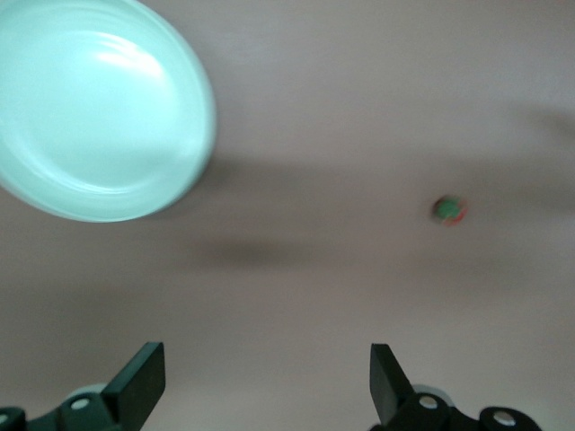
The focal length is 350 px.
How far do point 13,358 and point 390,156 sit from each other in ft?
1.538

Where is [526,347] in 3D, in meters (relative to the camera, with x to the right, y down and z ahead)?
(0.354, 0.192, 0.518)

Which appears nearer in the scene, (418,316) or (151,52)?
(151,52)

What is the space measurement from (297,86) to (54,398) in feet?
1.453

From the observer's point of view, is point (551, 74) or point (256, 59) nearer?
point (256, 59)

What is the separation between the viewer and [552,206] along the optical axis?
452mm

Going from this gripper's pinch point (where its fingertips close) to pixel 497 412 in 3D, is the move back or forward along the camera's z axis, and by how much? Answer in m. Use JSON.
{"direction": "back", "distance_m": 0.066}

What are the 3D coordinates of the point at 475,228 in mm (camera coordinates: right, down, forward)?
(235, 12, 439)

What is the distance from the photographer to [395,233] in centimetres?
41.9

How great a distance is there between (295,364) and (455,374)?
9.77 inches

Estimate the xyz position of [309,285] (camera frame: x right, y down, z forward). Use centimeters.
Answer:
(2.3, 7.9, 41.7)

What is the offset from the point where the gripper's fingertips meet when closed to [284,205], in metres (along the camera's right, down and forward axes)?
(0.004, -0.078, 0.218)

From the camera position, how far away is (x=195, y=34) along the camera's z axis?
0.318m

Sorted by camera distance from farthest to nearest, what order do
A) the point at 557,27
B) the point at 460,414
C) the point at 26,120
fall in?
the point at 557,27, the point at 26,120, the point at 460,414

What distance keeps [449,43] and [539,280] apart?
349 millimetres

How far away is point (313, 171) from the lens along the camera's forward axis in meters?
0.377

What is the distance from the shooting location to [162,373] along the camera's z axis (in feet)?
0.491

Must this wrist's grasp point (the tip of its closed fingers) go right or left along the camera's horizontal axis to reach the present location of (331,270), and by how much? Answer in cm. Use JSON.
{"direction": "right", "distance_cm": 5.9}

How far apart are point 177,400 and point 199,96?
0.361 m

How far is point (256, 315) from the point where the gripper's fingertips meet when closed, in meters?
0.259

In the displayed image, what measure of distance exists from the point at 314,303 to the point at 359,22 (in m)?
0.311

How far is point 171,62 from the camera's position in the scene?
12.15 inches

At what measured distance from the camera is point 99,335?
1.269ft

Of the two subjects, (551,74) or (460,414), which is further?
(551,74)

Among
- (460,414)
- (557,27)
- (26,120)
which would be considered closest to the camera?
(460,414)

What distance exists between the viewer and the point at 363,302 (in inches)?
17.28

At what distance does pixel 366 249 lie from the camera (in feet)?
1.370
